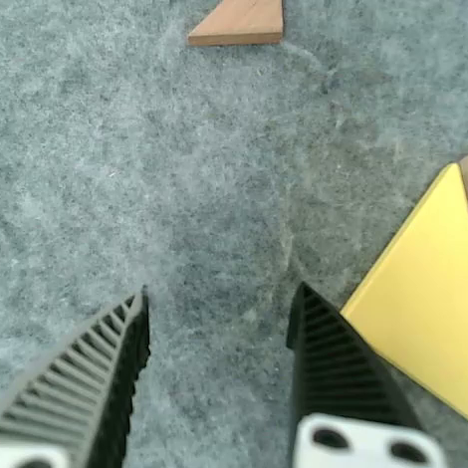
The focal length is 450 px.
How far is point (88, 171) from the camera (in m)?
0.163
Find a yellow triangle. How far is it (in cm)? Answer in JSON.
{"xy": [439, 289], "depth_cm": 14.3}
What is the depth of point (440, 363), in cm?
14.1
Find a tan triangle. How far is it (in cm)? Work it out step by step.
Pixel: (240, 24)
Opposite edges: (200, 23), (283, 21)
Size in the image = sqrt((283 - 200)^2 + (23 - 21)^2) = 83 px
Real size ≈ 2.8 cm
Distance from the camera = focal length * real size / size in the image = 450 * 2.8 / 83 = 15.2 cm
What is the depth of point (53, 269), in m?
0.165
